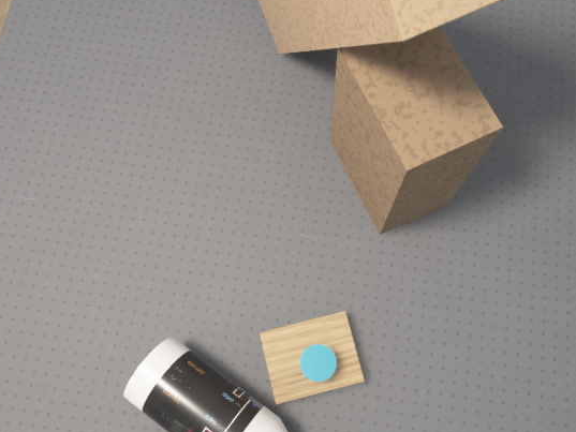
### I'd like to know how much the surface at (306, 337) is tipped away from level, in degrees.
0 degrees

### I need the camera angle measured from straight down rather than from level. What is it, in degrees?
18 degrees

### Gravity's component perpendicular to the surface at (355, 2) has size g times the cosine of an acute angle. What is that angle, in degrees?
90 degrees

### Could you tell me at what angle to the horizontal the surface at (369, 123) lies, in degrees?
90 degrees

